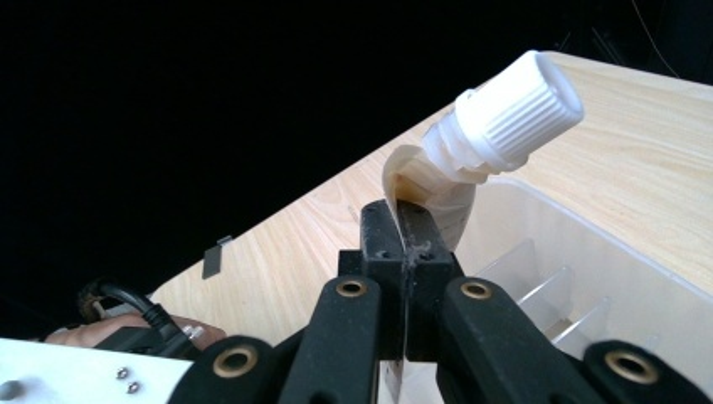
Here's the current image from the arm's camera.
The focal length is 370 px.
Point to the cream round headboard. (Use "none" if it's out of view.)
none
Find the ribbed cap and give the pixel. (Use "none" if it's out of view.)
<512, 108>
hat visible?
No.
